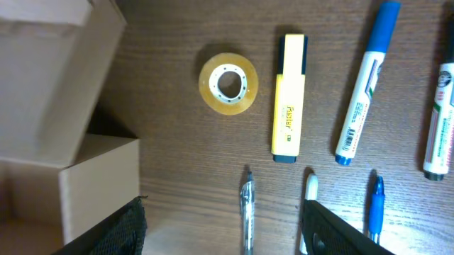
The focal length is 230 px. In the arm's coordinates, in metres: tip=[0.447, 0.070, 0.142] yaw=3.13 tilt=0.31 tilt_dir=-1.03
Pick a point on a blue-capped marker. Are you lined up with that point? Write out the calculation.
Blue-capped marker: pixel (388, 13)
Going straight down, the gripper lands at: (249, 137)
Gap right in the image ≈ 0.110 m
Gap up in the image ≈ 0.111 m
Image right, in the arm's axes = (cos(yaw), sin(yaw)) = (cos(3.13), sin(3.13)) = (-1.000, 0.012)
Image up, in the arm's axes = (-sin(yaw), cos(yaw)) = (-0.012, -1.000)
Move = gap right × image right + gap up × image up = 0.110 × (-1.000, 0.012) + 0.111 × (-0.012, -1.000) = (-0.111, -0.110) m
Goal = tip + move = (0.447, 0.070) + (-0.111, -0.110) = (0.336, -0.040) m
Distance to move = √((-0.111)² + (-0.110)²) = 0.156 m
Lined up (within 0.02 m)? 0.156 ≥ 0.02, so no
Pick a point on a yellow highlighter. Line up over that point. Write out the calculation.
Yellow highlighter: pixel (291, 78)
Going straight down, the gripper lands at: (249, 137)
Gap right in the image ≈ 0.036 m
Gap up in the image ≈ 0.059 m
Image right, in the arm's axes = (cos(yaw), sin(yaw)) = (cos(3.13), sin(3.13)) = (-1.000, 0.012)
Image up, in the arm's axes = (-sin(yaw), cos(yaw)) = (-0.012, -1.000)
Move = gap right × image right + gap up × image up = 0.036 × (-1.000, 0.012) + 0.059 × (-0.012, -1.000) = (-0.037, -0.059) m
Goal = tip + move = (0.447, 0.070) + (-0.037, -0.059) = (0.410, 0.011) m
Distance to move = √((-0.037)² + (-0.059)²) = 0.070 m
Lined up to begin with (within 0.02 m)? 0.070 ≥ 0.02, so no
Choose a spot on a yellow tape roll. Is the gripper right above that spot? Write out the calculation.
Yellow tape roll: pixel (225, 62)
Going straight down, the gripper lands at: (249, 137)
Gap right in the image ≈ -0.022 m
Gap up in the image ≈ 0.073 m
Image right, in the arm's axes = (cos(yaw), sin(yaw)) = (cos(3.13), sin(3.13)) = (-1.000, 0.012)
Image up, in the arm's axes = (-sin(yaw), cos(yaw)) = (-0.012, -1.000)
Move = gap right × image right + gap up × image up = -0.022 × (-1.000, 0.012) + 0.073 × (-0.012, -1.000) = (0.021, -0.073) m
Goal = tip + move = (0.447, 0.070) + (0.021, -0.073) = (0.468, -0.003) m
Distance to move = √(0.021² + (-0.073)²) = 0.076 m
Lined up (within 0.02 m)? 0.076 ≥ 0.02, so no
